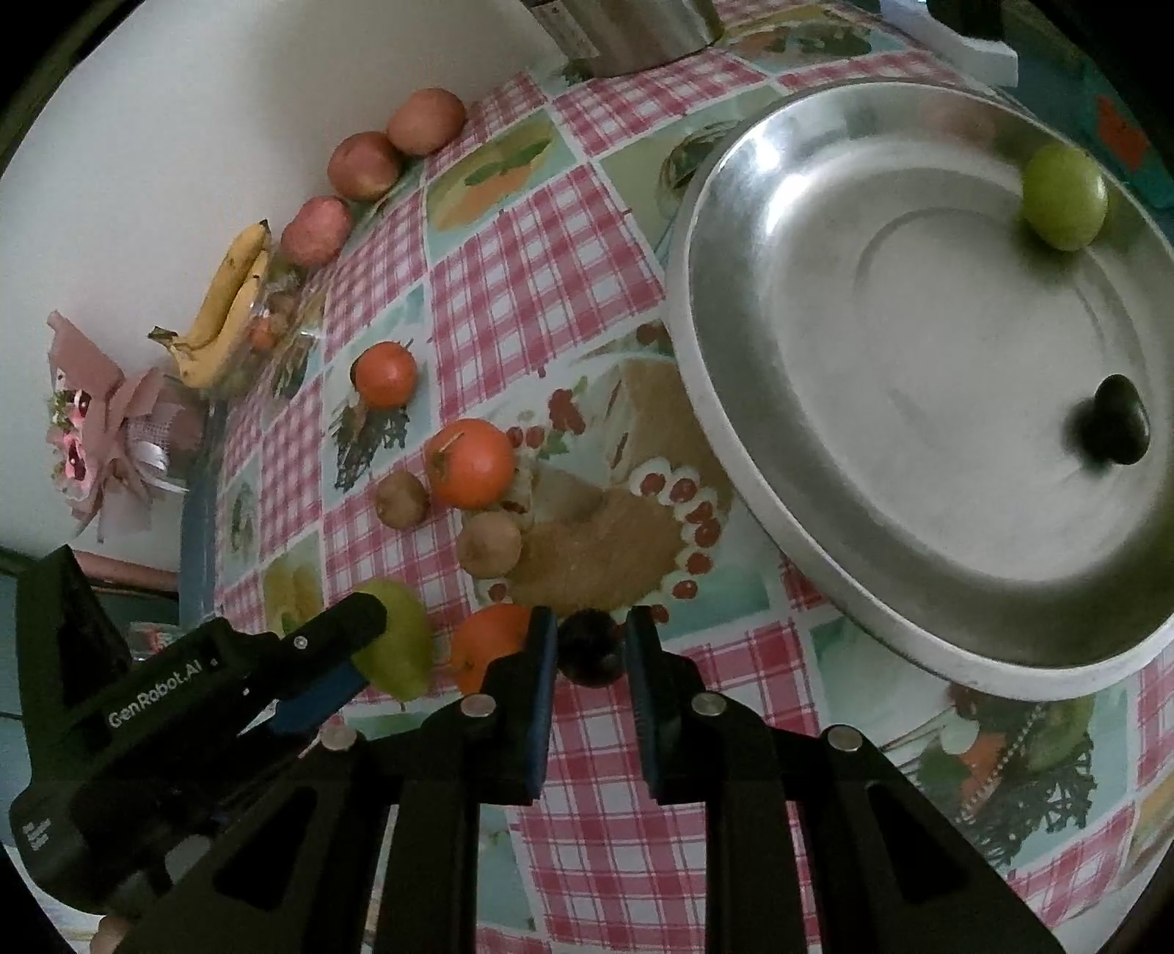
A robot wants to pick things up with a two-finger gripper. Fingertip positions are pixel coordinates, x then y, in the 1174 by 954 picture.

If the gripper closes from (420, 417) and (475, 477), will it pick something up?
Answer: No

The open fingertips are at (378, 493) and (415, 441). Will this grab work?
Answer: No

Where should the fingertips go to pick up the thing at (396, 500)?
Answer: [[409, 564], [418, 445]]

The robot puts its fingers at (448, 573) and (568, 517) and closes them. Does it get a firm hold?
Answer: Yes

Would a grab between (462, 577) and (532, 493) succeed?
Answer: Yes

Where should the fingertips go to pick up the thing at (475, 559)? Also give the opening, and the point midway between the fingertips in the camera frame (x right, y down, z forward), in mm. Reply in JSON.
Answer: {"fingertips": [[440, 539], [577, 561]], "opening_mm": 71, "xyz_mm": [-33, 18, 175]}

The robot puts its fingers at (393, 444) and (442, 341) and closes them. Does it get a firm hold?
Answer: No

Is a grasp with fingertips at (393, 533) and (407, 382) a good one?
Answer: No

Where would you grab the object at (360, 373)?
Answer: [[377, 431], [423, 334]]

